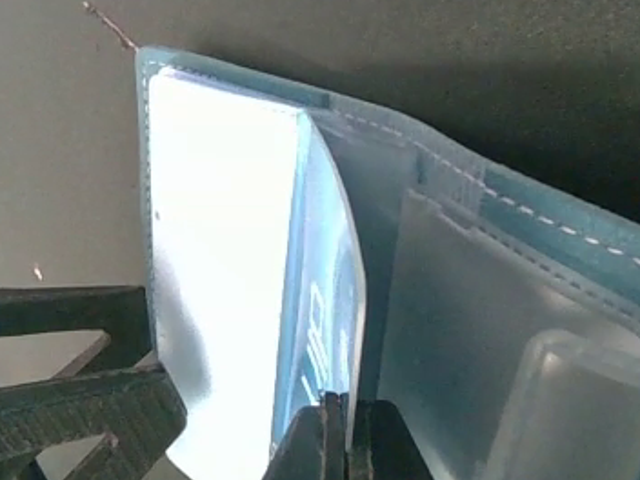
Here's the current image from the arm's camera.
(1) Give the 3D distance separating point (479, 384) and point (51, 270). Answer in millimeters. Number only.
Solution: 205
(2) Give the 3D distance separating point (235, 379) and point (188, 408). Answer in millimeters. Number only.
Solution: 20
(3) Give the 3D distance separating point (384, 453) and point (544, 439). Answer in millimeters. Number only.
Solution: 23
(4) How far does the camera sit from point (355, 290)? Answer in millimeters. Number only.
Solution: 100
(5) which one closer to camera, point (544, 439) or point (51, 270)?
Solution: point (544, 439)
